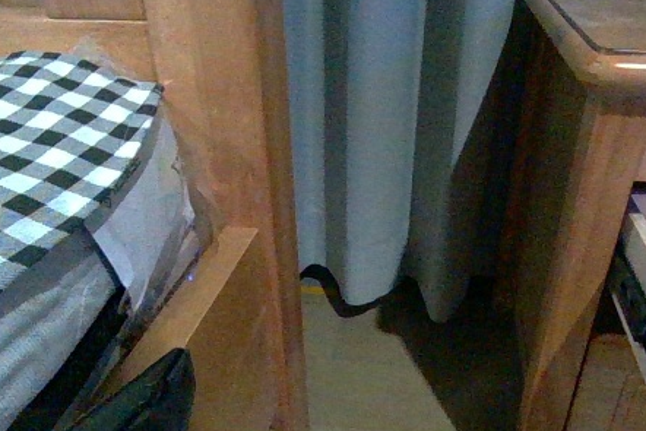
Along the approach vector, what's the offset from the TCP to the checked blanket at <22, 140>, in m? about 0.159 m
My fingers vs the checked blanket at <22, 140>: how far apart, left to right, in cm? left by 15.6 cm
